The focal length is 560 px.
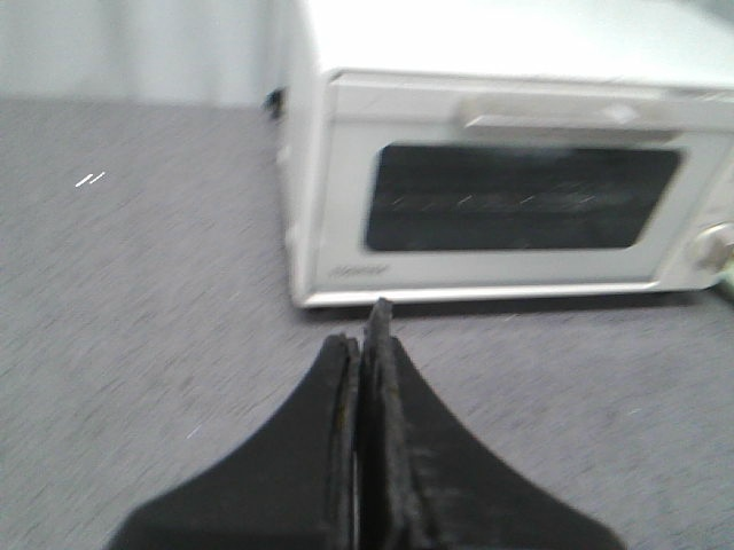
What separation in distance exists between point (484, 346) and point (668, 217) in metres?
0.17

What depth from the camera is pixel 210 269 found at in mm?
467

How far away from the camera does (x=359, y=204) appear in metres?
0.37

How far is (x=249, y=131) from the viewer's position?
0.66 meters

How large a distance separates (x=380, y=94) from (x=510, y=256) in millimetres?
173

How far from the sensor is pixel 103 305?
421 millimetres

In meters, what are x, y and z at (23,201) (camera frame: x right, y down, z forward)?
(-0.309, -0.043, 0.508)

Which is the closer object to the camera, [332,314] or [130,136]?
[332,314]

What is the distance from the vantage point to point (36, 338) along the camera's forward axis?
1.278ft

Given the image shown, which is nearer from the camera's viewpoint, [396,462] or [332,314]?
[396,462]

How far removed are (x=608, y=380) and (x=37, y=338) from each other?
409 millimetres

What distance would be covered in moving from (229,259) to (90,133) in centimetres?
26.4

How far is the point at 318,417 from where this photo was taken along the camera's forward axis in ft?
0.28

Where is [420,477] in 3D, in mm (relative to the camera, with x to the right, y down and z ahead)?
(6, 27, 68)

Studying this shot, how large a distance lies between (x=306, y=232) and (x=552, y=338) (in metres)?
0.22

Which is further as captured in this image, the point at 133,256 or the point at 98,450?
the point at 133,256

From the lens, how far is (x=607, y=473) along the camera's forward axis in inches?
14.02

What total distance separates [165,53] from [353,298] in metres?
0.42

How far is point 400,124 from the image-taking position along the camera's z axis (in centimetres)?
33.1

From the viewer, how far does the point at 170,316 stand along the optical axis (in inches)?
16.54

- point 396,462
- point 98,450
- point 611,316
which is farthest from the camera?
point 611,316

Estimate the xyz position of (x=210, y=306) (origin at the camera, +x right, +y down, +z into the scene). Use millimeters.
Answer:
(-121, 44, 434)

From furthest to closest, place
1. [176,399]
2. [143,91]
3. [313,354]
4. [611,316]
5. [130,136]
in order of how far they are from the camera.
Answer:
[143,91]
[130,136]
[611,316]
[313,354]
[176,399]
